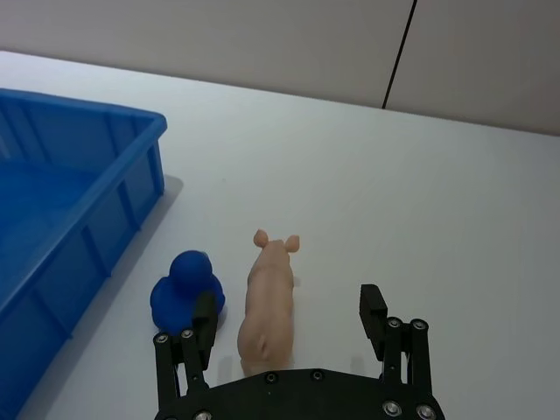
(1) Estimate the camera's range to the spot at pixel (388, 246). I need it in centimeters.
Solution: 30.4 centimeters.
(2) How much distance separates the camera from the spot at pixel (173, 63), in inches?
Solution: 19.8 inches.
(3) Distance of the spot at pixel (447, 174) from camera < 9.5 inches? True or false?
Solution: False.
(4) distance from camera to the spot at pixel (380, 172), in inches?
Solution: 15.0 inches.
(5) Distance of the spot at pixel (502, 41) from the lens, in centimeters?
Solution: 41.4 centimeters.
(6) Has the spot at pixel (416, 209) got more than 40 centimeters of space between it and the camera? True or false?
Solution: False.
